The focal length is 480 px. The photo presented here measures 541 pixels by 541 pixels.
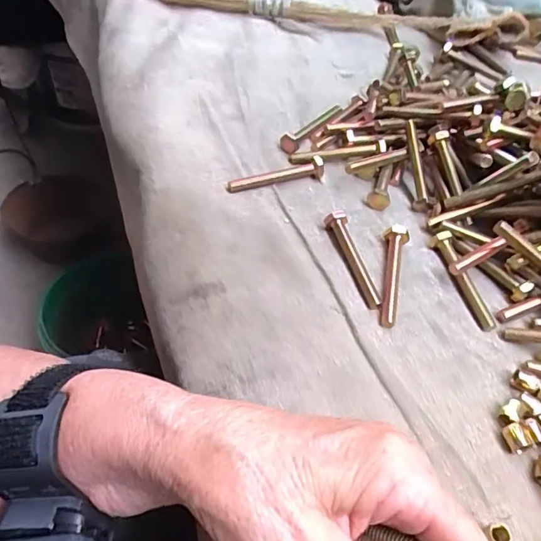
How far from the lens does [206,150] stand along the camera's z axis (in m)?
0.332

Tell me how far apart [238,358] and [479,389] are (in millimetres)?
123

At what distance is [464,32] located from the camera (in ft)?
1.383

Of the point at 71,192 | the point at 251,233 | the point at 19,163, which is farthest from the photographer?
the point at 19,163

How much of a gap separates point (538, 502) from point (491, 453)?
0.026 metres

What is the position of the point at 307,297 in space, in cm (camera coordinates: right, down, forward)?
(2.0, 1.5, 26.2)

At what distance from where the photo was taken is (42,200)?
2.856ft

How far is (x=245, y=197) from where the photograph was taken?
306 millimetres

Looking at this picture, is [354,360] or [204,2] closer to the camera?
[354,360]

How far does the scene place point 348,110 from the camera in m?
0.367

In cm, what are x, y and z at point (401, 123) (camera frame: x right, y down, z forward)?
(9.2, -10.4, 33.9)

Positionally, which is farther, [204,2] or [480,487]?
[204,2]

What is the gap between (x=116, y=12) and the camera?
42.8cm

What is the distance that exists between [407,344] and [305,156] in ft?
0.492

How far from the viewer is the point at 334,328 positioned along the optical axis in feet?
0.827

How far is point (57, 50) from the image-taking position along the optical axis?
0.994 meters

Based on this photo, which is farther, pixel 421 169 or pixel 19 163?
pixel 19 163

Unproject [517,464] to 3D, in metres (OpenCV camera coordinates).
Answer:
(0.114, 0.089, 0.221)

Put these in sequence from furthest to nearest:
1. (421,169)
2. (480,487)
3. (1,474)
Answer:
(421,169)
(480,487)
(1,474)

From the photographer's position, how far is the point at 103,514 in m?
0.197

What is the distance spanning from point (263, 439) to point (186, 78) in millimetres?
317

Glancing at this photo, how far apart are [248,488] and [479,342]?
0.170 meters

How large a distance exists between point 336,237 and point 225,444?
6.87 inches
